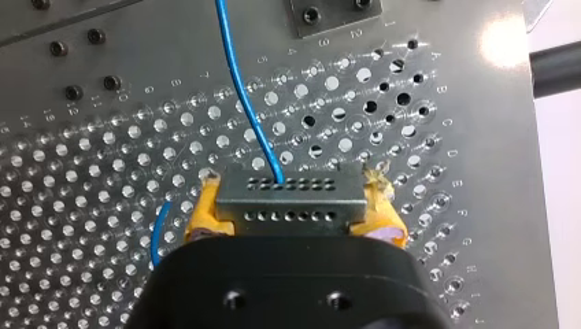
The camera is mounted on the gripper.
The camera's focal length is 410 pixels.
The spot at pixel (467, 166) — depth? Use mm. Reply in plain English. From the viewpoint of this photo, the spot at pixel (467, 166) is 273 millimetres away.
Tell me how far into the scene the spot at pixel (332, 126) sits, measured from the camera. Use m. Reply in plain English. The camera is separated from the spot at pixel (332, 126) by 0.280 metres.
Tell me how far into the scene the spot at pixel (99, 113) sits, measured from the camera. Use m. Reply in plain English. From where the picture was taken, the spot at pixel (99, 113) is about 0.300 metres away.
